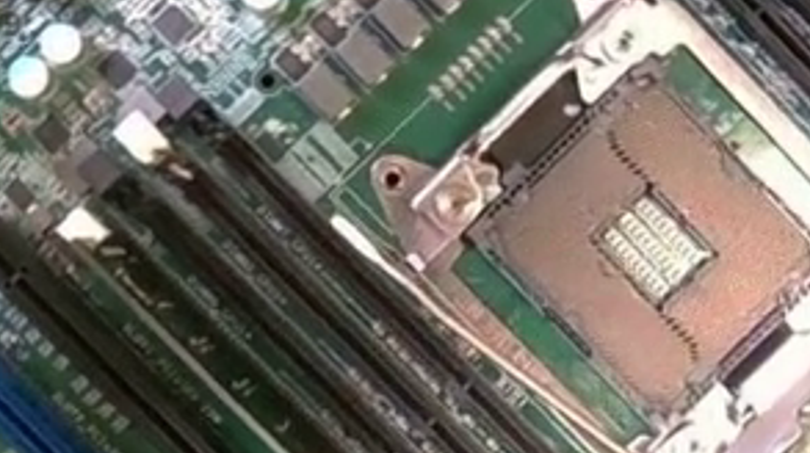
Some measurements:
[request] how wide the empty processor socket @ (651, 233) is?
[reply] Something like 57mm.
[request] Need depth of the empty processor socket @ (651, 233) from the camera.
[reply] That's 223mm.
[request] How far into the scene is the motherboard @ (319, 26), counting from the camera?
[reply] About 221mm from the camera.
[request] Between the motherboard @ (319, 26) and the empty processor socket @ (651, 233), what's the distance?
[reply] Best guess: 80mm.
